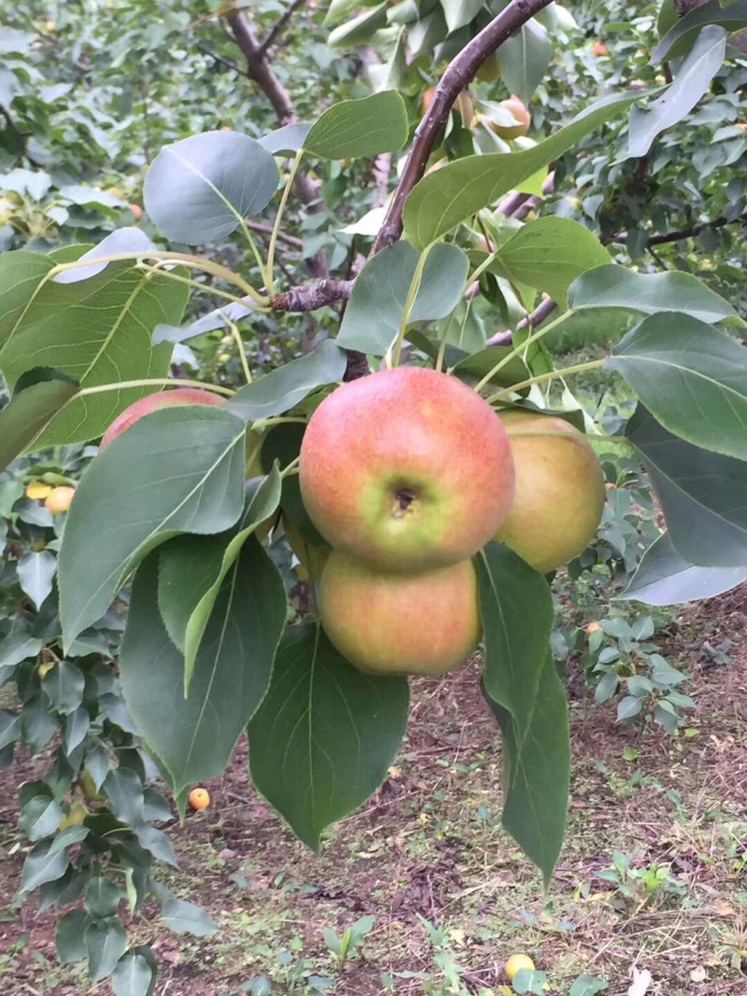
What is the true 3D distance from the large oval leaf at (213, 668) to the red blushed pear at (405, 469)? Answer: About 8.8 cm.
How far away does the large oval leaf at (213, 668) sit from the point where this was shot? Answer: About 43.3 cm.
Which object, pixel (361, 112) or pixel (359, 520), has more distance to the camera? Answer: Pixel (361, 112).
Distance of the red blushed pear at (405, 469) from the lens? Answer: About 43.2 cm.
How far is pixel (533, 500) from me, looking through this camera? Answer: About 47.6 cm.
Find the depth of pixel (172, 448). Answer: About 44.6 cm.
